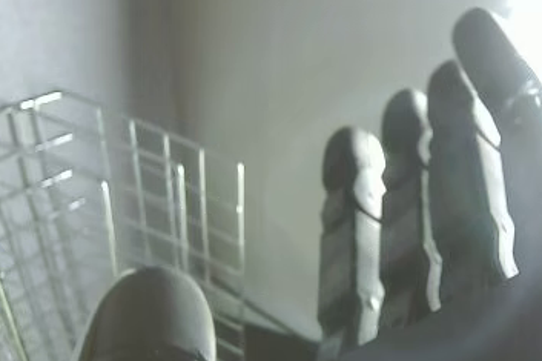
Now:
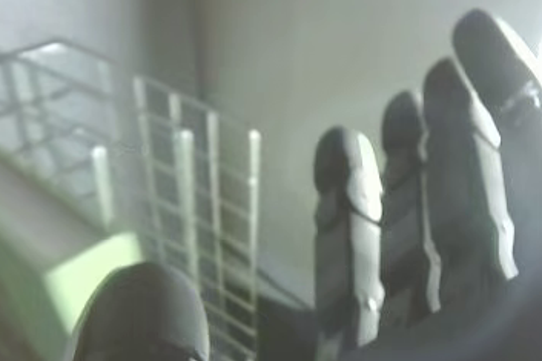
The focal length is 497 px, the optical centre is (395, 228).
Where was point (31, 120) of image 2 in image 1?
[32, 162]
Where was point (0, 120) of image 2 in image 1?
[6, 163]
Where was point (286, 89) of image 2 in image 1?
[265, 126]
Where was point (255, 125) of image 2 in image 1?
[239, 159]
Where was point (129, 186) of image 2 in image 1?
[121, 221]
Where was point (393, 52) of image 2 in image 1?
[362, 90]
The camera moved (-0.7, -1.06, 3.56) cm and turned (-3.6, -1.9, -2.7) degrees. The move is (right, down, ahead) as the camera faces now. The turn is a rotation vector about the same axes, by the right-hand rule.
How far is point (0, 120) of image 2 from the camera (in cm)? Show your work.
Match in image 1: (6, 163)
Lens distortion: small
Without the rotation = (6, 163) rotated by (3.6, 1.9, 2.7) degrees = (32, 115)
Shift in x = 32 - 0 = 32 px
Pixels from centre = 32 - 395 = -363 px
Depth = (focal length · move right - pixels from centre · move ahead) / shift = (497 · (-0.7) - (-363) · 3.56) / 32 = (-347.9 - (-1292.28)) / 32 = 944.38 / 32 = 29.5 cm
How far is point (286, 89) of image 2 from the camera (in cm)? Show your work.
Match in image 1: (265, 126)
Lens distortion: small
Without the rotation = (265, 126) rotated by (3.6, 1.9, 2.7) degrees = (286, 88)
Shift in y = 88 - 89 = -1 px, too small to triangulate
Estimated depth ≈ 45.6 cm
